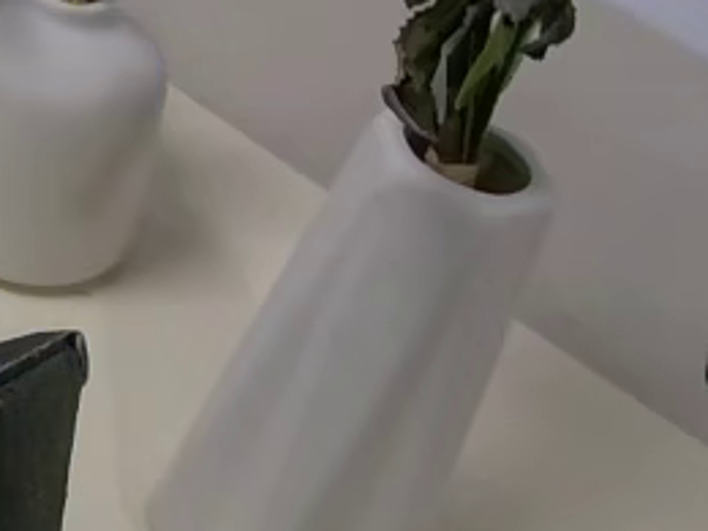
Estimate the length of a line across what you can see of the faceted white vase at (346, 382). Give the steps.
Real size ≈ 6.0 cm
Endpoints: (245, 338), (465, 434)
Size in the image = √((465 − 245)² + (434 − 338)²) = 240 px
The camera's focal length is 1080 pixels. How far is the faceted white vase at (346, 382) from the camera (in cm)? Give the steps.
Depth = focal length × real size / size in the image = 1080 × 6.0 / 240 = 27.0 cm
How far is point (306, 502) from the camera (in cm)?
27.0
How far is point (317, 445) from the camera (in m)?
0.264
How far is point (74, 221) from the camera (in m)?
0.364
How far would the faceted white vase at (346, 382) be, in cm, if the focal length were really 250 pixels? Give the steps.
Depth = focal length × real size / size in the image = 250 × 6.0 / 240 = 6.2 cm
